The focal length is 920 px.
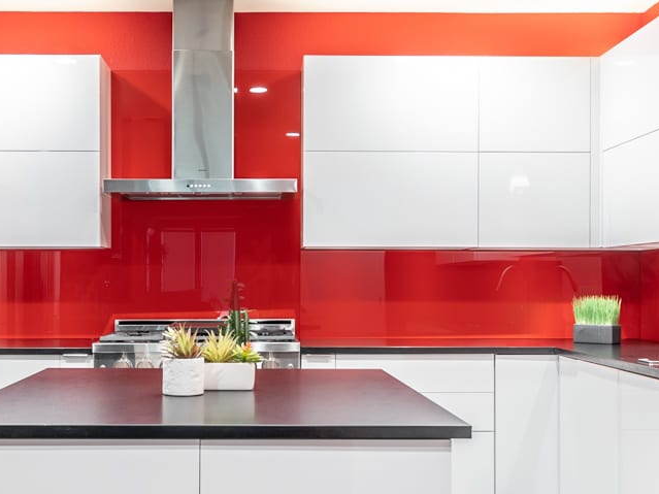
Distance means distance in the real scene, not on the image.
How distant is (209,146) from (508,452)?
6.75 ft

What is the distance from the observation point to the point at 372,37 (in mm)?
5027

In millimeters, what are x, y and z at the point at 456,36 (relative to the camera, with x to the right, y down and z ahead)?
(663, -1129, 5081)

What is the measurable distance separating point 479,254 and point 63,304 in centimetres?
226

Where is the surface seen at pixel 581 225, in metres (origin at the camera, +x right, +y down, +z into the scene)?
(1.24, -0.11, 4.78)

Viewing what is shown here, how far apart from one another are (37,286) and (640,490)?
3.07 meters

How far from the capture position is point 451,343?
4910mm

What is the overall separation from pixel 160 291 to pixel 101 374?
1.97m

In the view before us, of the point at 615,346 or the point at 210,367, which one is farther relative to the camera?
the point at 615,346

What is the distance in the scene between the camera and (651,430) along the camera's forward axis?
340 centimetres

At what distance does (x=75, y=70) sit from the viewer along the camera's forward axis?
4459 millimetres

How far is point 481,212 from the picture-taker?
4.72 meters

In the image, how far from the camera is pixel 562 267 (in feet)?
16.9

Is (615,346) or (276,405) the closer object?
(276,405)

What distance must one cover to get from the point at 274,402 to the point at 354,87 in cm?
266

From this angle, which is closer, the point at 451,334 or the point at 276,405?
the point at 276,405

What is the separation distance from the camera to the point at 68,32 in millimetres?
4850

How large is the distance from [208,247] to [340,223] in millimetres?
772

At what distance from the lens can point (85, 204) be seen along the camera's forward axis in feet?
14.7

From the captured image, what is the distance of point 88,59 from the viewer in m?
4.45

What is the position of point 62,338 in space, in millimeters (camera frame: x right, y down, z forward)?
(-1414, 484, 4725)
